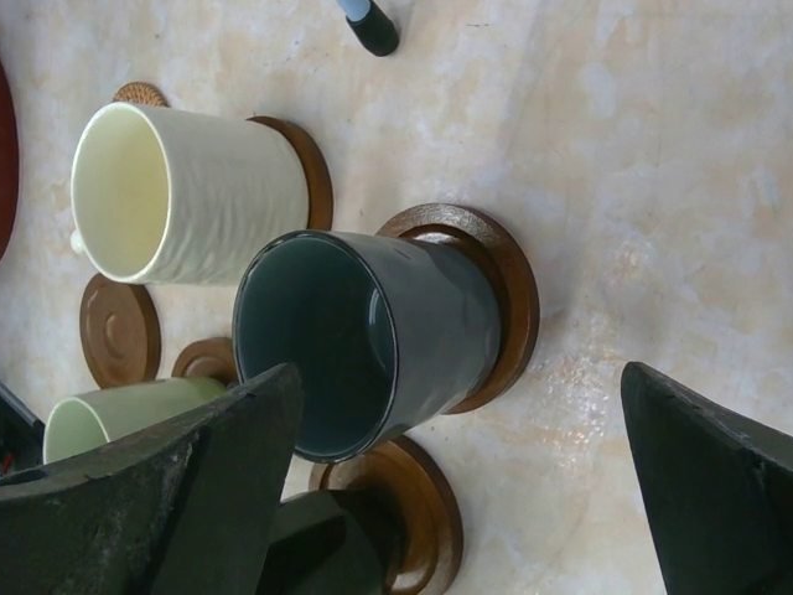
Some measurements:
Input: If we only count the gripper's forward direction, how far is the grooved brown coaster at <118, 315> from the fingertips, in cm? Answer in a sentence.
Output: Counting only the direction the gripper points, the grooved brown coaster at <118, 315> is ahead of the jaw tips by 19.8 cm.
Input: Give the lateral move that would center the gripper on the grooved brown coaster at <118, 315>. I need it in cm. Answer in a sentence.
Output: The side offset from the fingertips to the grooved brown coaster at <118, 315> works out to 29.4 cm to the left.
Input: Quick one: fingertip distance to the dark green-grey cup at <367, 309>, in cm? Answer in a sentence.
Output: The dark green-grey cup at <367, 309> sits 14.3 cm from the gripper's fingertips.
